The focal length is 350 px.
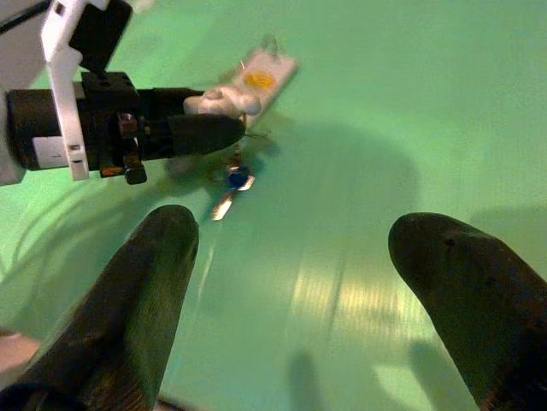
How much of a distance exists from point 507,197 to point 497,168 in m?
0.02

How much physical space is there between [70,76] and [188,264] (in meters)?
0.15

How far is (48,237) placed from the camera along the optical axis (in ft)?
1.03

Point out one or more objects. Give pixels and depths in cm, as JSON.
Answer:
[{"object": "keys", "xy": [233, 184], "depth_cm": 27.0}]

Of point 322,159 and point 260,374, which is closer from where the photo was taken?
point 260,374

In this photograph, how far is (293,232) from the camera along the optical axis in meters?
0.23

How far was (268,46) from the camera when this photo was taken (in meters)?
0.34

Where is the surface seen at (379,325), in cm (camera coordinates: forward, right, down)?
(18.8, 5.9, 6.7)

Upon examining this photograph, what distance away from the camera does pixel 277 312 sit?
212 millimetres

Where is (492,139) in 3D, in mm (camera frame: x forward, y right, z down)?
(215, 138, -41)

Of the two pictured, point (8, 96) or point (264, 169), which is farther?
point (264, 169)

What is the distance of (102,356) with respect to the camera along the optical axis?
55 mm

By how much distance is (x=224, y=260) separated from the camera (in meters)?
0.24

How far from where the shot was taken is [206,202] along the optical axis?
0.892ft

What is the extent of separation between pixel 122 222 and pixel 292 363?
186mm

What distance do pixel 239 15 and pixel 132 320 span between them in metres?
0.41

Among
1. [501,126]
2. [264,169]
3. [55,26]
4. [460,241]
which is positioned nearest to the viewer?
[460,241]

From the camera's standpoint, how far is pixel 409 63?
10.75 inches
